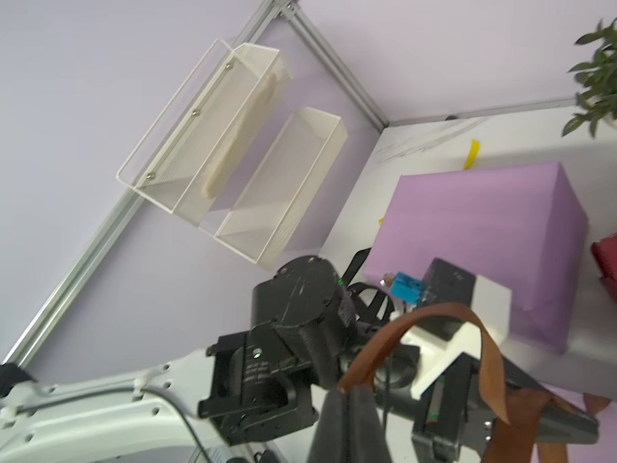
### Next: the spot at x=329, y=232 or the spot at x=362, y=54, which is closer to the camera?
spot at x=362, y=54

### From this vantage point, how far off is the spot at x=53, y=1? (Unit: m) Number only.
0.567

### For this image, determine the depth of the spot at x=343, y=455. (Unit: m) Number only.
0.073

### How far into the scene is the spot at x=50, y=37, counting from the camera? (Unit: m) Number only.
0.573

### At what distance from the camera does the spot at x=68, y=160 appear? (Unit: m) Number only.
0.610

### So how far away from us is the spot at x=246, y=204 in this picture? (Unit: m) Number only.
0.753

